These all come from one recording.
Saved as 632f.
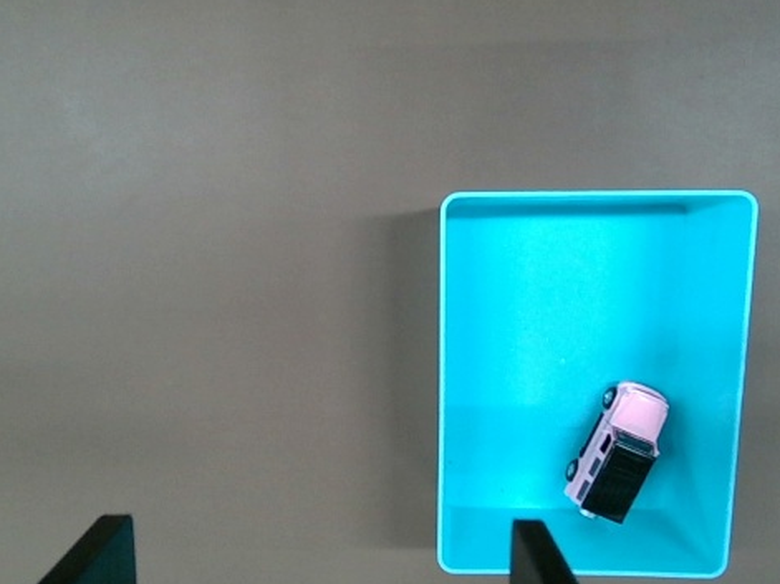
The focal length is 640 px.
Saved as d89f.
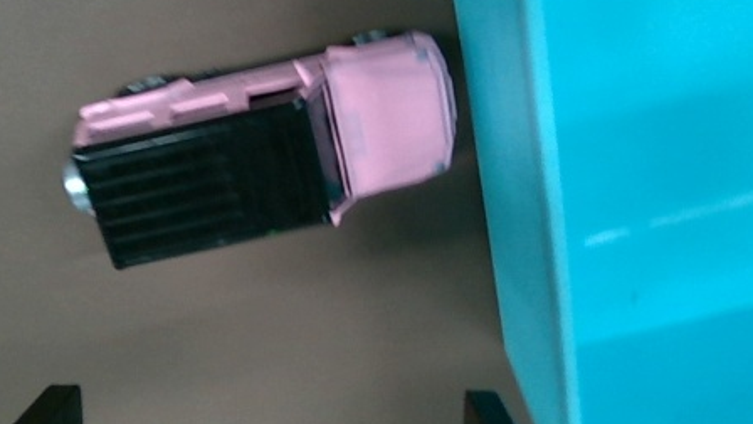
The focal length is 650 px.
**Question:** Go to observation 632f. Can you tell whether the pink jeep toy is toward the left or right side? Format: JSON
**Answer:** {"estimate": "right"}

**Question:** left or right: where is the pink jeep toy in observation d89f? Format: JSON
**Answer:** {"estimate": "left"}

